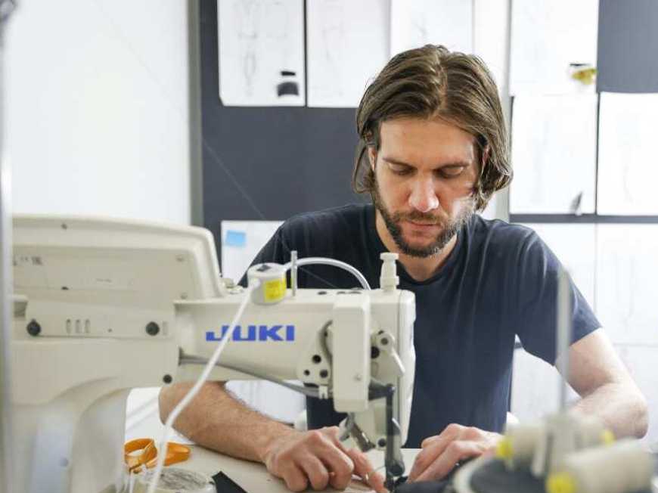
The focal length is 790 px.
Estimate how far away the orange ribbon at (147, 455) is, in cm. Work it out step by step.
Edges: (123, 460), (190, 446)
True size: about 12.3 cm
Size in the image = sqrt((190 - 123)^2 + (460 - 446)^2) = 68 px
Depth = focal length * true size / size in the image = 790 * 12.3 / 68 = 142.9 cm
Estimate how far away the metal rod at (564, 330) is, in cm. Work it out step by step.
Edges: (565, 268), (561, 412)
True size: about 11.8 cm
Size in the image = sqrt((565 - 561)^2 + (412 - 268)^2) = 144 px
Depth = focal length * true size / size in the image = 790 * 11.8 / 144 = 64.7 cm
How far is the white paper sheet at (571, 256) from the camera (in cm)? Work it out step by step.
Edges: (529, 224), (591, 306)
True size: about 36.7 cm
Size in the image = sqrt((591 - 529)^2 + (306 - 224)^2) = 103 px
Depth = focal length * true size / size in the image = 790 * 36.7 / 103 = 281.5 cm
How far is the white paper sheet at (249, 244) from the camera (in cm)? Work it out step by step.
Edges: (220, 223), (282, 222)
True size: about 22.4 cm
Size in the image = sqrt((282 - 220)^2 + (223 - 222)^2) = 62 px
Depth = focal length * true size / size in the image = 790 * 22.4 / 62 = 285.4 cm
